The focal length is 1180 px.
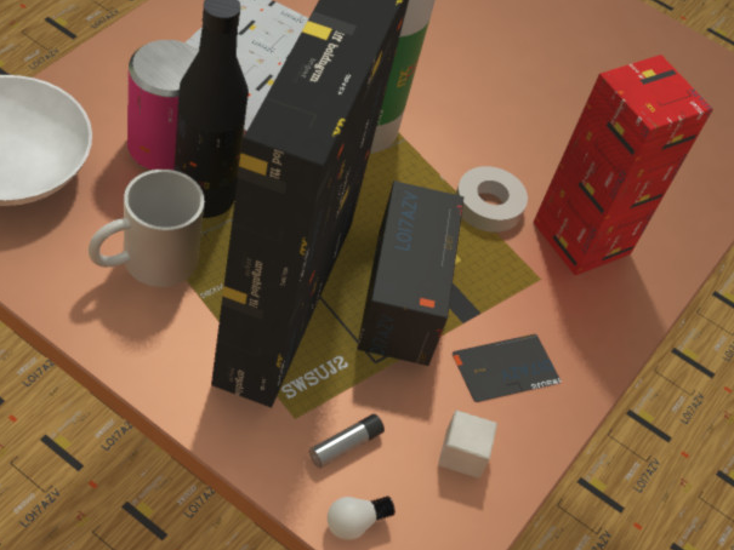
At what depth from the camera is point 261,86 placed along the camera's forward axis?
1197 millimetres

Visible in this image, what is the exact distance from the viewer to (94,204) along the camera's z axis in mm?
1091

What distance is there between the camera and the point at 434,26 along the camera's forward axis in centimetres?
132.7

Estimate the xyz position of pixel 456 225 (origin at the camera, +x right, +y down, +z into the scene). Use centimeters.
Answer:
(7.9, -4.3, 105.1)

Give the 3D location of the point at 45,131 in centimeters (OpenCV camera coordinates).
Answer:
(-30.9, -13.8, 112.3)

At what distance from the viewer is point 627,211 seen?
1084 millimetres

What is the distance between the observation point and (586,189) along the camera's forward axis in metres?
1.080

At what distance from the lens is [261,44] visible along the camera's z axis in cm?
123.5

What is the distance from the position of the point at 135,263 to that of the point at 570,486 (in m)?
1.129

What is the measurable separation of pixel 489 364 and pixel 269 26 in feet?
1.473

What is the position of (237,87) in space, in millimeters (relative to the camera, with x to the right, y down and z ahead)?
(-109, -158, 994)

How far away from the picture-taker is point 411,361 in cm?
104.4

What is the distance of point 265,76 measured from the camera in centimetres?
120.6

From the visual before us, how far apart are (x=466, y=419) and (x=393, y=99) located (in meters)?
0.334

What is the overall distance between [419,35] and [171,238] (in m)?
0.298

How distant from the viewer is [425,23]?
3.544 feet
